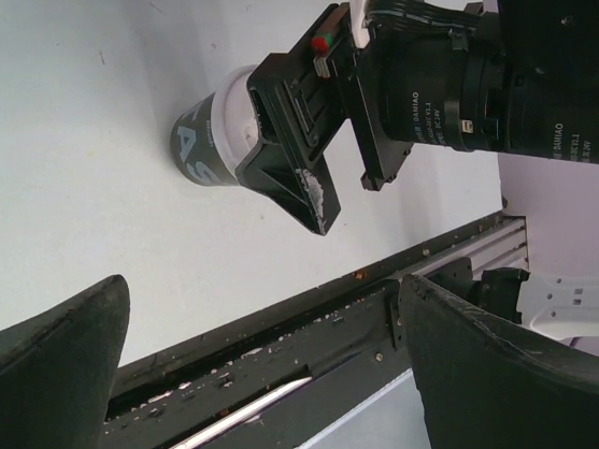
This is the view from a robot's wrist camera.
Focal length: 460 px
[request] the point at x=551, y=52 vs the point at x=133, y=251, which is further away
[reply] point at x=133, y=251
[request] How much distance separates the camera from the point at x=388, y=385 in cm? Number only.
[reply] 57.7
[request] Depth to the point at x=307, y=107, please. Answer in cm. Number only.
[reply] 20.5
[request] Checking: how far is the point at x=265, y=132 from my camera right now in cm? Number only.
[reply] 22.3
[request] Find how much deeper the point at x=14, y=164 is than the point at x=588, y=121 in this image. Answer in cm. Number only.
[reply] 11.9
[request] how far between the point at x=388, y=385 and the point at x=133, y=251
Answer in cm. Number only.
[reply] 37.0
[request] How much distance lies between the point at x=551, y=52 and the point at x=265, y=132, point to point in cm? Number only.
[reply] 12.0
